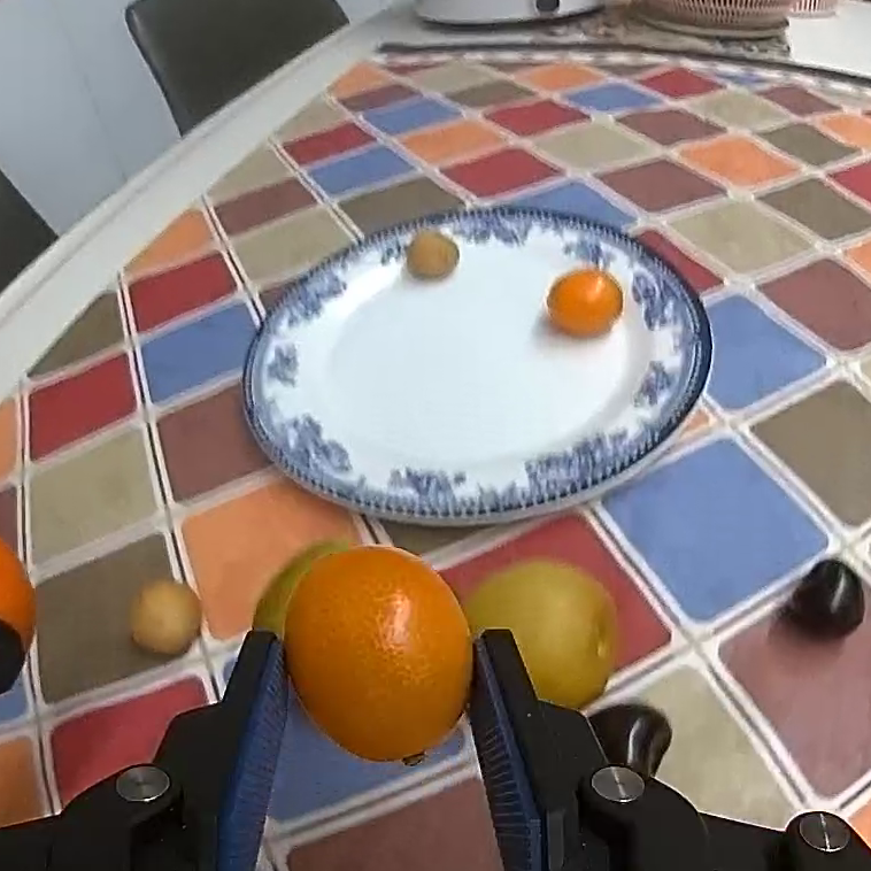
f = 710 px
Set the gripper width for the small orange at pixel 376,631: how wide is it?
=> 1.2in
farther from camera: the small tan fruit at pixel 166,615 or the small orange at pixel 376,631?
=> the small tan fruit
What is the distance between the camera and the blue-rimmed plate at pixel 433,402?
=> 12.2in
